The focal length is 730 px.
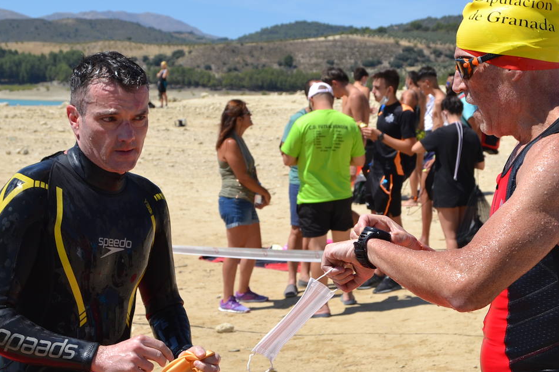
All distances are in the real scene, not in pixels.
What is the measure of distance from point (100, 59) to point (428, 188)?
643cm

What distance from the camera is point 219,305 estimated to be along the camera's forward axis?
24.4 ft

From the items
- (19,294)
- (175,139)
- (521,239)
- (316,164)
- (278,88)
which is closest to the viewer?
(521,239)

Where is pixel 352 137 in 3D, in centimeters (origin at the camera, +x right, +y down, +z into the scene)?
(71, -47, 697)

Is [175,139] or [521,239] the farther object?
[175,139]

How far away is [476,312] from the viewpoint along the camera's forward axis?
6.81 meters

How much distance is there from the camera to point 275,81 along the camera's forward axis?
65.4m

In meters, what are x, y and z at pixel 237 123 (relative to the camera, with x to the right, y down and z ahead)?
(-0.40, -0.60, 7.02)

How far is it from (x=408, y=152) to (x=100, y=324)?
594cm

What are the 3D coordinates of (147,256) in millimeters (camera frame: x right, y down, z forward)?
(-437, 233, 2453)

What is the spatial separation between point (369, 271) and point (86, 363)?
86cm

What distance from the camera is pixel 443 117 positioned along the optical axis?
28.8ft

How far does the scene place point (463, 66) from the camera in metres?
2.15

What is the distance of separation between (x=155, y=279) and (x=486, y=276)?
1.24 metres

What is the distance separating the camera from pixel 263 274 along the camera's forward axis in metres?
8.84

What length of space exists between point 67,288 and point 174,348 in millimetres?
427

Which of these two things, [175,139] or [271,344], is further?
[175,139]

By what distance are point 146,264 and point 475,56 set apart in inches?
49.7

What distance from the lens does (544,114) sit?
79.6 inches

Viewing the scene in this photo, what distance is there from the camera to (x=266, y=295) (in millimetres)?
7896

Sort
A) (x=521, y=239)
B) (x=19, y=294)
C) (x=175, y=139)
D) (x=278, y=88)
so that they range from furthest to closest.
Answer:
(x=278, y=88) > (x=175, y=139) > (x=19, y=294) > (x=521, y=239)

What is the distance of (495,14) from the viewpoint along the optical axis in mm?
2101

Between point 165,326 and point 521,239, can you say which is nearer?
point 521,239
